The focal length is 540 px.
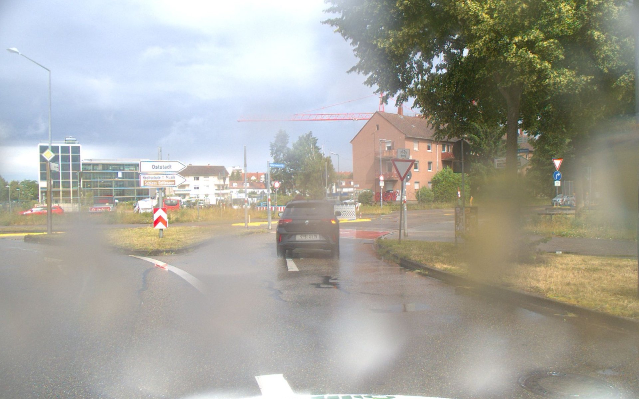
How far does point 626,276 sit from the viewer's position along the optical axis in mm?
9525

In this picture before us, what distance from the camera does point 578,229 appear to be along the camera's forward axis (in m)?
19.2

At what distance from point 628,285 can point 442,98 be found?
711 centimetres

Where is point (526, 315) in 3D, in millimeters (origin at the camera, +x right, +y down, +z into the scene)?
(2738, 1535, 7288)

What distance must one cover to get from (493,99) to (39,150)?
20.3 meters

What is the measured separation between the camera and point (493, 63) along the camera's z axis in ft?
36.5

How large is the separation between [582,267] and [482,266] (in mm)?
1992

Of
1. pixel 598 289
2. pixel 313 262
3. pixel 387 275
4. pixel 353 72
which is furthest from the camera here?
pixel 353 72

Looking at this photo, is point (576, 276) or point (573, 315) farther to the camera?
point (576, 276)

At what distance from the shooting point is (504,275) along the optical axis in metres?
10.0

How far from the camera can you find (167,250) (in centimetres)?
1633

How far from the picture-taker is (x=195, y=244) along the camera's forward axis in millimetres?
17884

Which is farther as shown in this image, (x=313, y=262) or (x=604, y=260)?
(x=313, y=262)

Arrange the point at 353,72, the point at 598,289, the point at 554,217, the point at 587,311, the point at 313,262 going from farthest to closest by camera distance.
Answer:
the point at 554,217 > the point at 353,72 > the point at 313,262 > the point at 598,289 > the point at 587,311

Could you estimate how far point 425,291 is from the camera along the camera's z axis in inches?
359

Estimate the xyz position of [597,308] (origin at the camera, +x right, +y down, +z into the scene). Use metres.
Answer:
(3.55, 1.39, 6.98)

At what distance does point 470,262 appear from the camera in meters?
12.2

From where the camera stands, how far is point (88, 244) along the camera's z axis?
20.1 meters

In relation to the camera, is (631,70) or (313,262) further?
(313,262)

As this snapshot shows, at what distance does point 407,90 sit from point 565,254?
19.1 ft

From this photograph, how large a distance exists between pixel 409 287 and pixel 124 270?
13.9m

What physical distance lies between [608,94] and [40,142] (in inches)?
922

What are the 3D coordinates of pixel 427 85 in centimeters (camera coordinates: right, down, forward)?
(271, -279, 1418)
